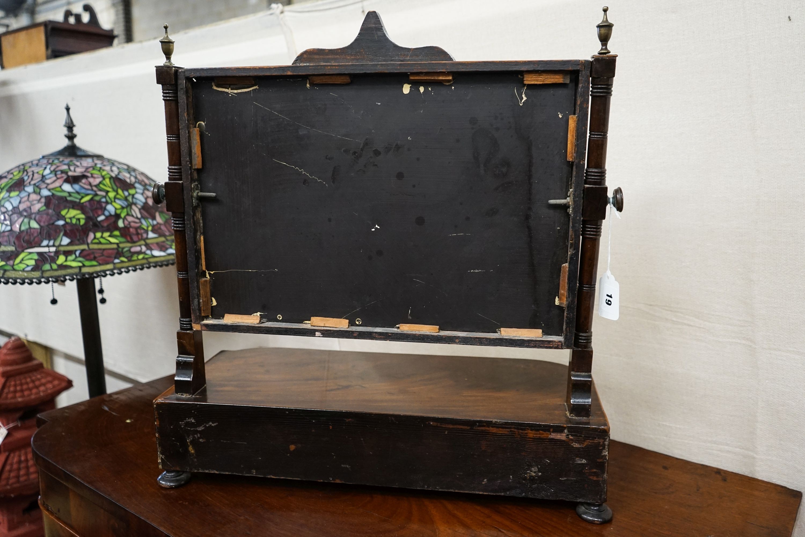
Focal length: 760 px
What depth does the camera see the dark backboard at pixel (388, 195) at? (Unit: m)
That's 0.97 m.
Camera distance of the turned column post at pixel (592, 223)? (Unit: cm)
The depth is 92 cm.
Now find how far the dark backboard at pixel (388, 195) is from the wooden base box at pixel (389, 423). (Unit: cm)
I'd say 29 cm.
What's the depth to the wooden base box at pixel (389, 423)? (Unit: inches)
That's 38 in.
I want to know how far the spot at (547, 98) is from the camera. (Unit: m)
I'd estimate 0.92 m.
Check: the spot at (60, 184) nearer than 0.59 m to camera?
No
